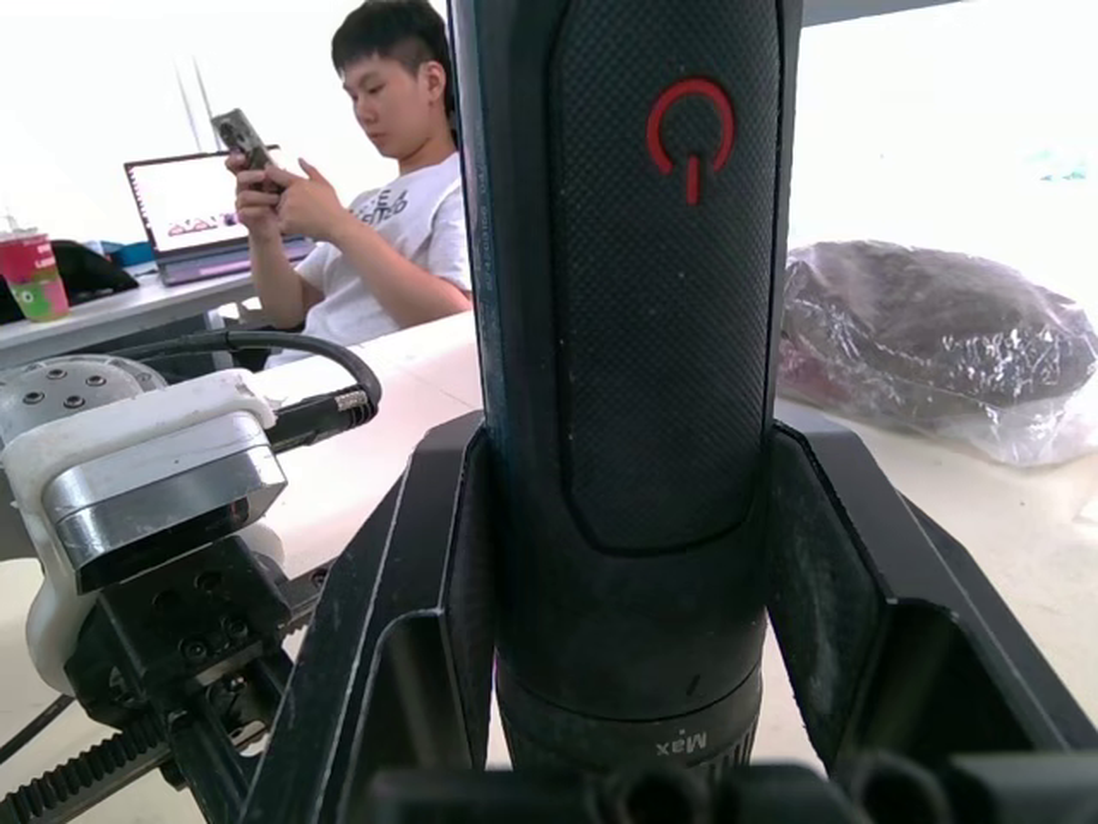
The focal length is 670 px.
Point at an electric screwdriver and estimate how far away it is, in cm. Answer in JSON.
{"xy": [627, 124], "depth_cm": 6.1}
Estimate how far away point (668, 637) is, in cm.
8.0
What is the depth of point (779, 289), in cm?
7.4
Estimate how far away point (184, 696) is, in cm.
15.4
